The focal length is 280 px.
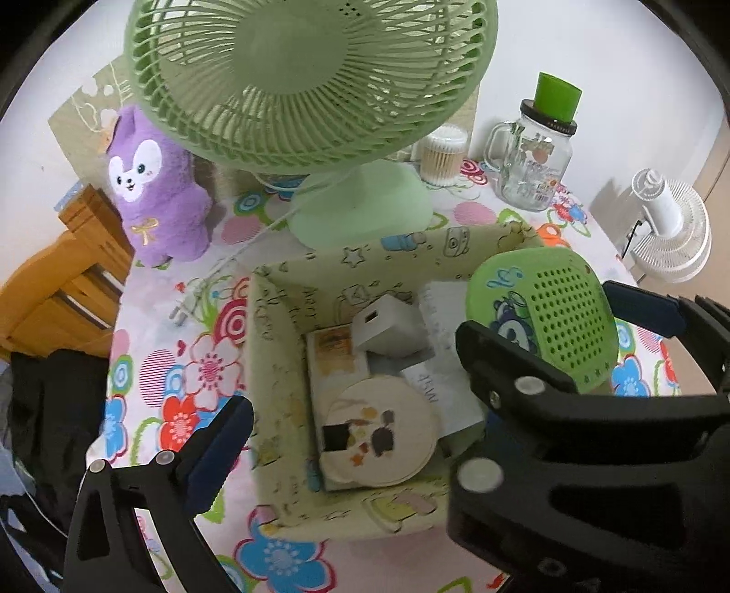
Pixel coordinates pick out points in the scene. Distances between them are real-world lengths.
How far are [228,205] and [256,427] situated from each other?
0.345 m

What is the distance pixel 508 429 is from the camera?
5.4 centimetres

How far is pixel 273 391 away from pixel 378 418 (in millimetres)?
70

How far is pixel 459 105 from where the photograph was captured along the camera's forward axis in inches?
5.41

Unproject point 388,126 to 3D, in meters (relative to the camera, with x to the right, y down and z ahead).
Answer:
(0.012, -0.113, 0.136)

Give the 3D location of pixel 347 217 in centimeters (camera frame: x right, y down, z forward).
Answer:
(-2.2, -10.8, 28.6)

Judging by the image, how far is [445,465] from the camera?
17.8cm

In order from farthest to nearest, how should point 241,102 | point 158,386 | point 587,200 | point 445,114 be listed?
point 587,200
point 158,386
point 445,114
point 241,102

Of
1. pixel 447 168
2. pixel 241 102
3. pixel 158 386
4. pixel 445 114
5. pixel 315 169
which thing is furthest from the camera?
pixel 447 168

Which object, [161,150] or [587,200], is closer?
[161,150]

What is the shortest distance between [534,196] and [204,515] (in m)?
0.498

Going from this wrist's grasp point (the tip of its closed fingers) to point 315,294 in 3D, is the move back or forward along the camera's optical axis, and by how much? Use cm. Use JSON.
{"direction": "forward", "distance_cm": 5.2}

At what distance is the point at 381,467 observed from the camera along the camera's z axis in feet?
0.516

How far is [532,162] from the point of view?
0.249 metres

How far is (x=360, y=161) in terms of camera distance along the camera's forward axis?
184mm

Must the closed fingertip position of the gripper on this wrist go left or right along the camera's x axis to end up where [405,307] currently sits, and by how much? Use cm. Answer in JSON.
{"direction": "right", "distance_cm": 2.6}

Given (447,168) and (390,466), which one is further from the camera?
(447,168)

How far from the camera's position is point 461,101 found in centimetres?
13.4

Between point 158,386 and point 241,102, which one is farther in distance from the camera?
point 158,386

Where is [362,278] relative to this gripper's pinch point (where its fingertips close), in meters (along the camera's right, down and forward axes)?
(-0.003, -0.060, 0.045)

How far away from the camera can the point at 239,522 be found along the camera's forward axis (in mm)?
169

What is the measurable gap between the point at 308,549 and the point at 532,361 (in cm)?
21.4

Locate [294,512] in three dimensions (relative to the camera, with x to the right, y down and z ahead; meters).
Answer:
(-0.037, 0.099, 0.114)

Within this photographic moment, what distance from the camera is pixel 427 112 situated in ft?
0.441

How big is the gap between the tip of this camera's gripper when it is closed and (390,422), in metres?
0.052

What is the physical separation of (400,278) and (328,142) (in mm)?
99
